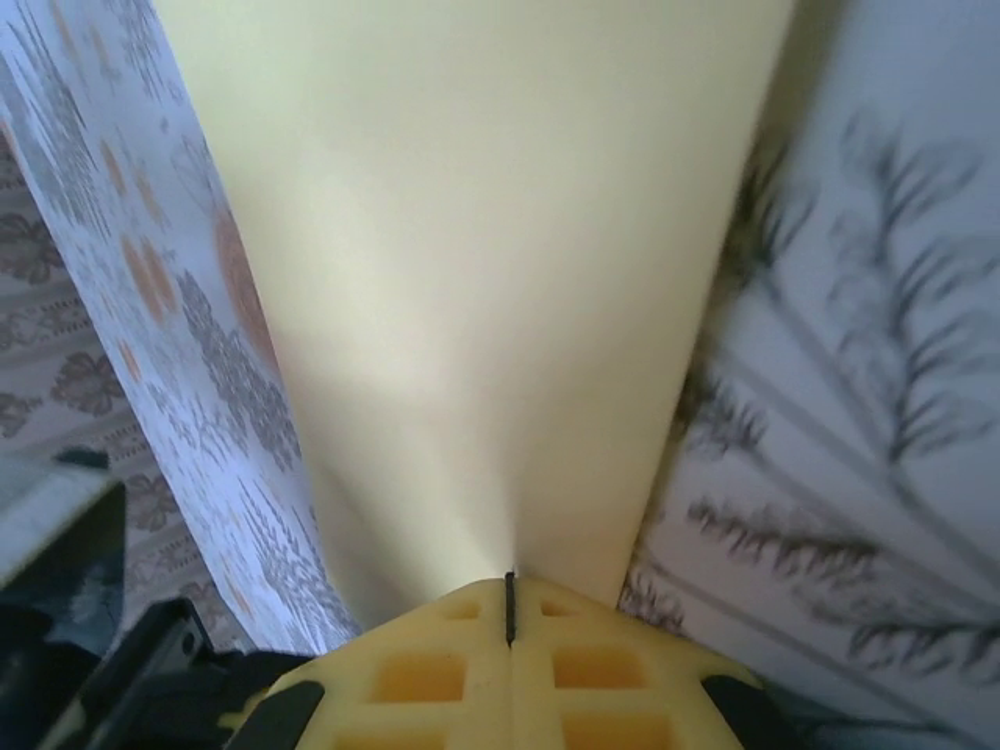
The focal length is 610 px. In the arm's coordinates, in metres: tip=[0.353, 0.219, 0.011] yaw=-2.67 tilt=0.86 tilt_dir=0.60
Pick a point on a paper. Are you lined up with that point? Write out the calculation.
Paper: at (485, 266)
Going straight down, the gripper lands at: (529, 594)
Gap right in the picture ≈ -0.006 m
Gap up in the picture ≈ 0.052 m
Picture right, in the arm's axes = (cos(yaw), sin(yaw)) = (cos(-2.67), sin(-2.67)) = (-0.891, -0.454)
Picture up, in the arm's axes = (-sin(yaw), cos(yaw)) = (0.454, -0.891)
Move = gap right * picture right + gap up * picture up = -0.006 * (-0.891, -0.454) + 0.052 * (0.454, -0.891) = (0.029, -0.044) m
New position = tip + move = (0.353, 0.219) + (0.029, -0.044) = (0.382, 0.175) m
Length of the move = sqrt(0.029^2 + (-0.044)^2) = 0.053 m
Lined up (within 0.02 m)? 0.053 >= 0.02, so no
